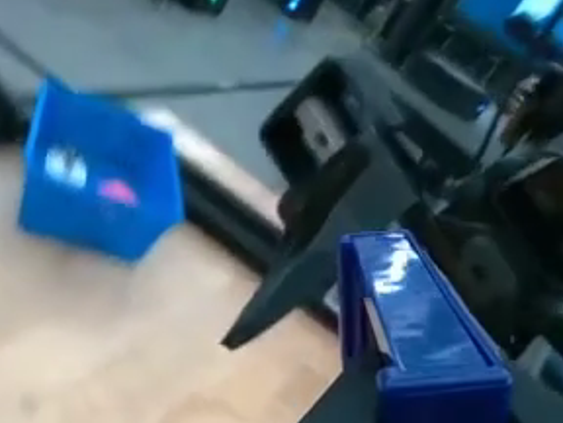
Checking: how far is the point at (x=376, y=286) from the point at (x=302, y=390) (centimetres)? I get 39.1 cm.
Is the distance from the camera to the point at (x=520, y=351) smaller than the distance from the camera to the point at (x=153, y=378)? yes
between the point at (x=302, y=390) and the point at (x=556, y=42) which is further from camera The point at (x=556, y=42) is farther.
What is the distance between the camera and the point at (x=376, y=286) (centimetres)? Approximately 10.4 cm.
Tell me the distance between the camera and the point at (x=294, y=343). [centimetres] It's roughly 52.2 cm from the lens.
What depth would a depth sensor at the camera report for the point at (x=264, y=322) (centimetres)? About 18.2 cm from the camera.
